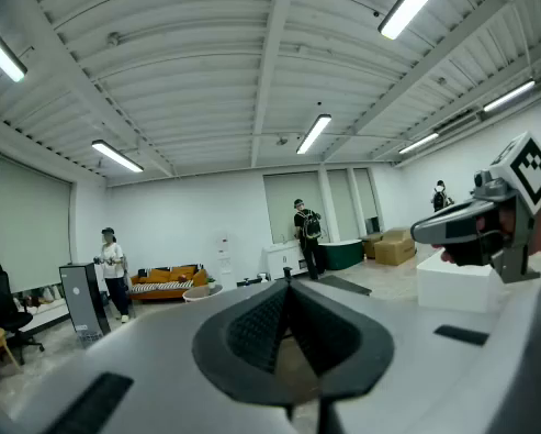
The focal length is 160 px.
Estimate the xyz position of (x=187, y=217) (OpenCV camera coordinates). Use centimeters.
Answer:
(-206.5, 2.6, 394.8)

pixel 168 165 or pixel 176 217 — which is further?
pixel 176 217

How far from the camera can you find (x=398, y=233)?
319.7cm

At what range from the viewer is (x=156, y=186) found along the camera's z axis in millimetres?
3874

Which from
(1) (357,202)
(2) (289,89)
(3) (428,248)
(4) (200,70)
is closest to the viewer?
(4) (200,70)

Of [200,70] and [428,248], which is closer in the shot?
[200,70]

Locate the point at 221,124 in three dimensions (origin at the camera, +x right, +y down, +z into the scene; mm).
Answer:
(-844, -1500, 2455)

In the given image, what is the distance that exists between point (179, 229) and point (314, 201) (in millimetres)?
3632

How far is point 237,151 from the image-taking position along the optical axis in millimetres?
3507

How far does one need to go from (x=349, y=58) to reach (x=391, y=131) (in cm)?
283.1

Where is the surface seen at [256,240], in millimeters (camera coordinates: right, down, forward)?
(-354, 572, 4114)

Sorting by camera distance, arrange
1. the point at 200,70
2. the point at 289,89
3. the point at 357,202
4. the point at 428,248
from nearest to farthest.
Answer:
1. the point at 200,70
2. the point at 289,89
3. the point at 428,248
4. the point at 357,202

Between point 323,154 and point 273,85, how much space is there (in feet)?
9.645

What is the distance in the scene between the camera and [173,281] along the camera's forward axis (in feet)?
11.287

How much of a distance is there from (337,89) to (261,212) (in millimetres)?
3116

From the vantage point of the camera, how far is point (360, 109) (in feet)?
7.633

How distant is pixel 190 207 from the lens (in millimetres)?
3973

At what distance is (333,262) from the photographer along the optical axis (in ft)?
12.650

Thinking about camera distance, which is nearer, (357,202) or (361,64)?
(361,64)

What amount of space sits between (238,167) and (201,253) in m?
2.292

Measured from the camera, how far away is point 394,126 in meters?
2.946

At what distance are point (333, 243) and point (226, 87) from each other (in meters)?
4.128

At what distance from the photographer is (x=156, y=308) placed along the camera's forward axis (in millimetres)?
2895
